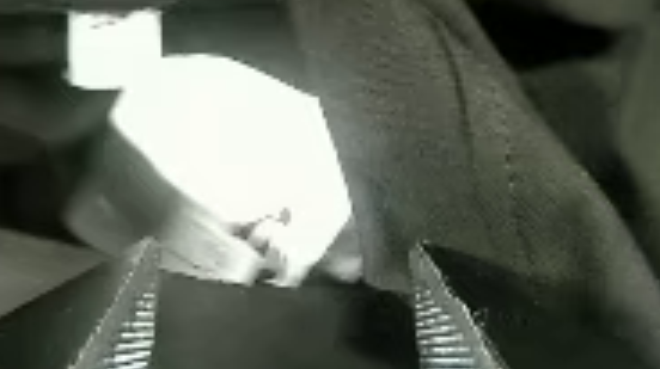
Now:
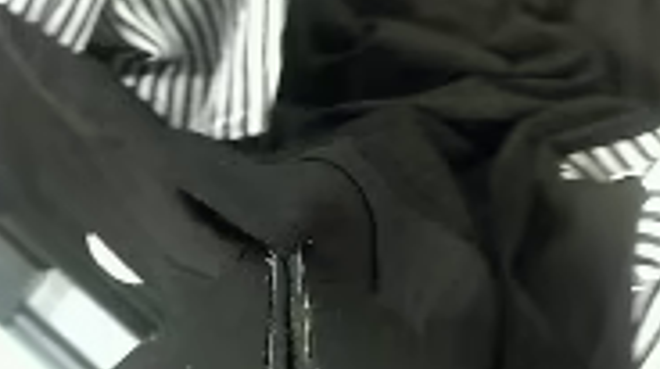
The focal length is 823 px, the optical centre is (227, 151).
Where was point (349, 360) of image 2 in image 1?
on the gripper
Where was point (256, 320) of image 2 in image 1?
on the gripper
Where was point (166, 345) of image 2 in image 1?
on the gripper
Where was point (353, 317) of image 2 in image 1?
on the gripper
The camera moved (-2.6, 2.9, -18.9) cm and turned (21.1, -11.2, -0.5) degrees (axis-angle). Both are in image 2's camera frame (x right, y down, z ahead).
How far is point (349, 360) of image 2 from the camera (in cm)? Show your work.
In image 1: it moves with the camera, so can't triangulate
Depth ≈ 12.0 cm
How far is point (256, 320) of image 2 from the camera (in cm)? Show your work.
In image 1: it moves with the camera, so can't triangulate
Depth ≈ 13.1 cm
